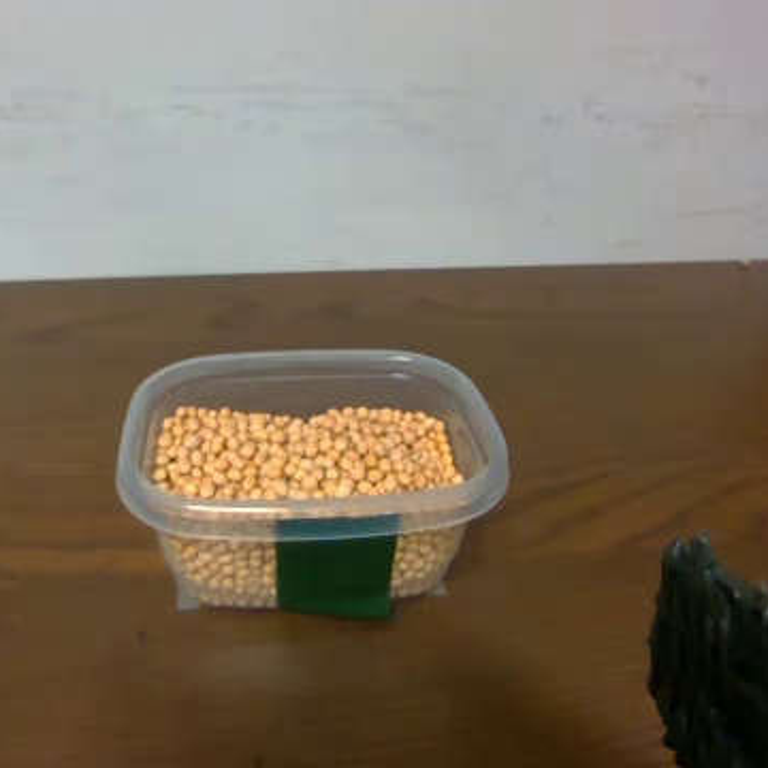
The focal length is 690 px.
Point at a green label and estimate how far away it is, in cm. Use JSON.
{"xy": [331, 568], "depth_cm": 27.5}
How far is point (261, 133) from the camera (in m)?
0.56
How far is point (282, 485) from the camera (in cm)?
29.0
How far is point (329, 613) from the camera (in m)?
0.29
